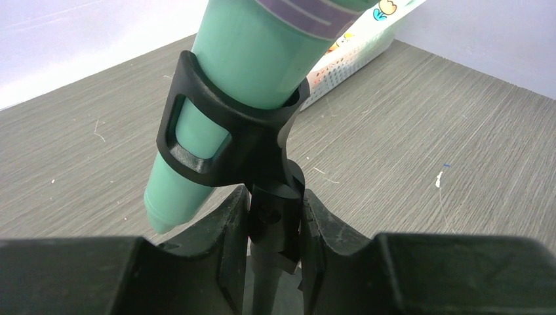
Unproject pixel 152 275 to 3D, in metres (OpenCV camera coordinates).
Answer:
(-0.019, 0.017, 0.042)

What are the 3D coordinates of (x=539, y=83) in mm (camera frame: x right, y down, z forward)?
(434, -126, 464)

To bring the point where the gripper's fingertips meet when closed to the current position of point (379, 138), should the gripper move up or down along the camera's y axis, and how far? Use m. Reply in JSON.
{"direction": "up", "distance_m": 0.046}

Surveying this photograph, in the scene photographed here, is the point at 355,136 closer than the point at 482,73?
Yes

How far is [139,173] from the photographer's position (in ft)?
1.181

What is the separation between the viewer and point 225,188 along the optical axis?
344 mm

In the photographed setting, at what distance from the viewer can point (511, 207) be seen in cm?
32.2

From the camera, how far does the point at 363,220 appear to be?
1.031 ft

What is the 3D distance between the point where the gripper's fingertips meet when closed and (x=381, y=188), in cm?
23.0

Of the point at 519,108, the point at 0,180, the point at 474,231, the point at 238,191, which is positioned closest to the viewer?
the point at 238,191

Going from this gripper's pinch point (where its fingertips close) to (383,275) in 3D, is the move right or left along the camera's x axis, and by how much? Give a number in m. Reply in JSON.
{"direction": "right", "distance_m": 0.017}

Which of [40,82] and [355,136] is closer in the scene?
[355,136]

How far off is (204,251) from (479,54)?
2.025 ft

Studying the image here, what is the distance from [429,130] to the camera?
404mm

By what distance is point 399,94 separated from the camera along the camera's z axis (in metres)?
0.460

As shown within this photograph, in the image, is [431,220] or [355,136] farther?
[355,136]

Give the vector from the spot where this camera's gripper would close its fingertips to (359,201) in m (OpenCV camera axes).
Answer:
(0.098, 0.031, 0.181)

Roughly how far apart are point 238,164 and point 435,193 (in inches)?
12.04

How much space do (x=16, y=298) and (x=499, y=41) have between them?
64.4 cm

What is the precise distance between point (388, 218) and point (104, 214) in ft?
1.057

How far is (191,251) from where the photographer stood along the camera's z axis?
0.067m

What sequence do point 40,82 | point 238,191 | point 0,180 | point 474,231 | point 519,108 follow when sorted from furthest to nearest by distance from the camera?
point 40,82 > point 519,108 > point 0,180 > point 474,231 > point 238,191

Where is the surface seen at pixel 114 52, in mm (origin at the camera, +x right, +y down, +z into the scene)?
(-315, -205, 541)

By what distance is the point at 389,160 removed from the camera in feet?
1.211

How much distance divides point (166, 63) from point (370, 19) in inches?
14.70

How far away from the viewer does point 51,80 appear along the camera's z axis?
1.609 feet

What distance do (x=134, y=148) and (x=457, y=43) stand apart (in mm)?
584
